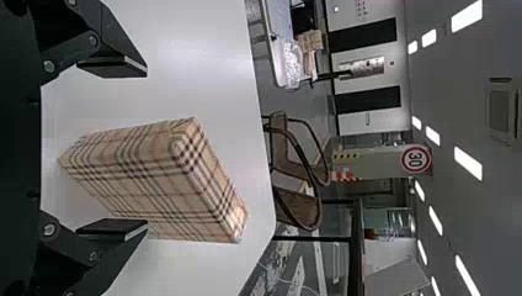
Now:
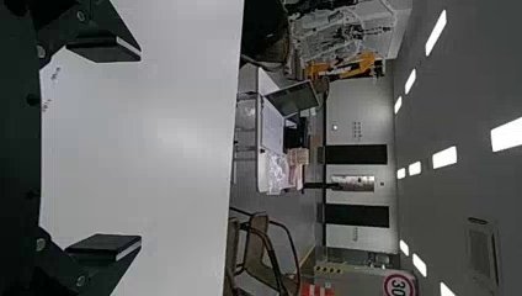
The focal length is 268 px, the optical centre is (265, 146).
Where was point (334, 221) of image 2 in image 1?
[345, 110]
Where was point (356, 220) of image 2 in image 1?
[367, 105]
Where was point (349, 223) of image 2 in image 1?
[360, 110]
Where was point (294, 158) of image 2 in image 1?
[307, 44]
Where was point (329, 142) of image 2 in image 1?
[331, 28]
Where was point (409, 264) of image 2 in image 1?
[421, 137]
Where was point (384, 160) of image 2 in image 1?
[393, 37]
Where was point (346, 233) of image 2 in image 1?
[358, 120]
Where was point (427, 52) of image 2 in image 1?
out of view
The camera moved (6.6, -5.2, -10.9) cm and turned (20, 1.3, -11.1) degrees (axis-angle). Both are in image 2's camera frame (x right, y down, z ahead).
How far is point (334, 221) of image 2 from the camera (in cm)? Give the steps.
In image 1: (345, 110)
Lens distortion: small
With the camera's turn undone = (345, 110) rotated by (-20, -1.3, 11.1) degrees = (337, 220)
Shift in x = 337 - 334 = 3 px, too small to triangulate
Depth: about 949.1 cm
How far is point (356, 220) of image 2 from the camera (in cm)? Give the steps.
In image 1: (367, 105)
Lens distortion: small
With the camera's turn undone = (367, 105) rotated by (-20, -1.3, 11.1) degrees = (359, 219)
Shift in x = 359 - 356 = 3 px, too small to triangulate
Depth: about 930.0 cm
